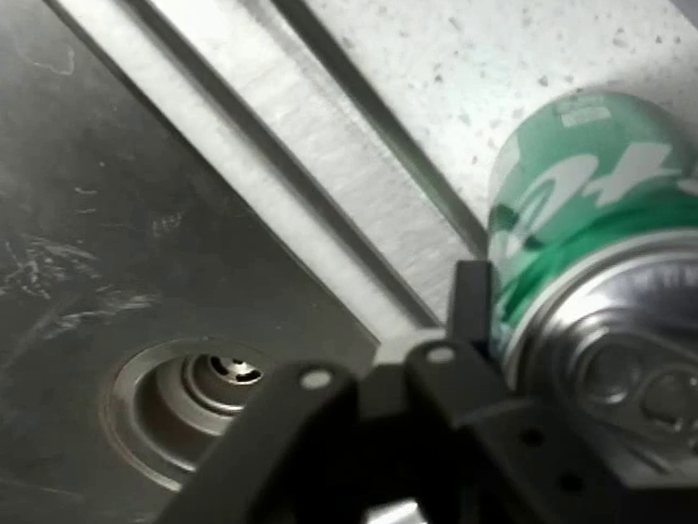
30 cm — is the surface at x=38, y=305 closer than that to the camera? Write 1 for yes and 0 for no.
0
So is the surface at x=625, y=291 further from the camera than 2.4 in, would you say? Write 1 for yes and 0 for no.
1
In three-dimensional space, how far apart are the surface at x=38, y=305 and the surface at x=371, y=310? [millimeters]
approximately 236 mm
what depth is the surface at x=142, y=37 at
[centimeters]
approximately 20.5 cm
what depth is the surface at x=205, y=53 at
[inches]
approximately 7.9 in
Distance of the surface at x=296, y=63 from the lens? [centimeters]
approximately 20.0 cm
